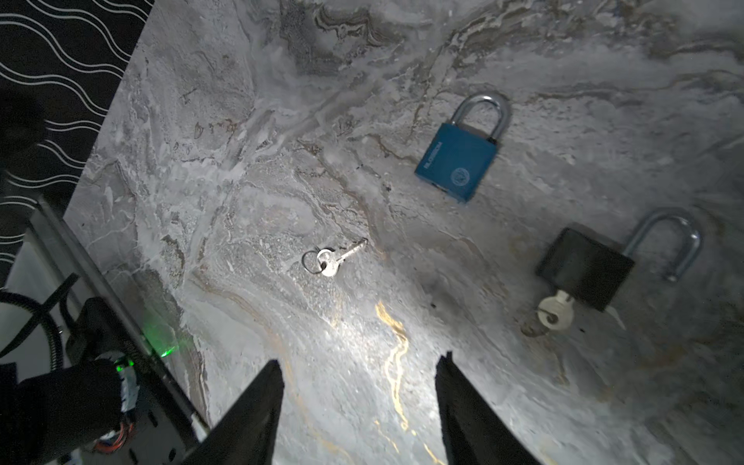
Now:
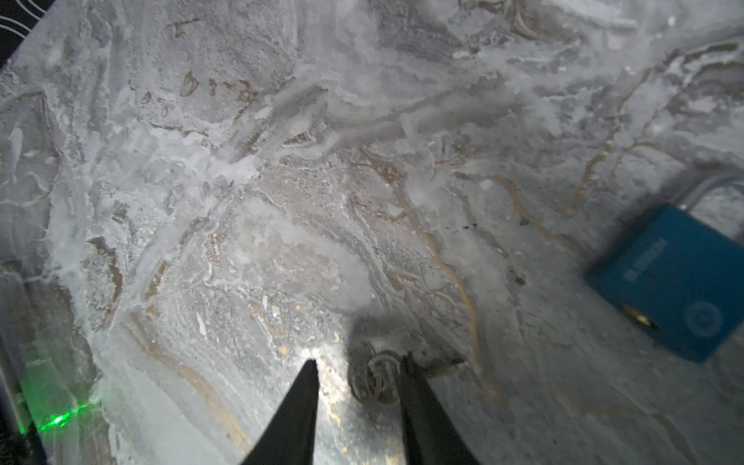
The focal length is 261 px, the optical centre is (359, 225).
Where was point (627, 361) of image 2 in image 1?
[445, 215]
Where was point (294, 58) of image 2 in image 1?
[253, 97]
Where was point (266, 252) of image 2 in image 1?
[257, 214]
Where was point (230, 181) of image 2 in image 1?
[231, 181]
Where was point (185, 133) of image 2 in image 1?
[201, 160]
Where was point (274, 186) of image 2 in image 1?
[255, 176]
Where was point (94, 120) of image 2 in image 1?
[150, 168]
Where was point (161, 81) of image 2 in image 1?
[182, 133]
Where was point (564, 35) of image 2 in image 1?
[395, 38]
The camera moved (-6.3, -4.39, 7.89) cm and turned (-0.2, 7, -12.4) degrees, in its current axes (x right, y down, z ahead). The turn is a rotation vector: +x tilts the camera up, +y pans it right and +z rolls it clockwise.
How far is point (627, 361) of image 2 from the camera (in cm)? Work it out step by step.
Same point in image 1: (445, 215)
Lens distortion: small, but non-square pixels can throw off triangulation
Estimated depth ≈ 9.5 cm
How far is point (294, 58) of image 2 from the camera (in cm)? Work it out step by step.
Same point in image 1: (253, 97)
Lens distortion: small, but non-square pixels can throw off triangulation
Estimated depth ≈ 15.0 cm
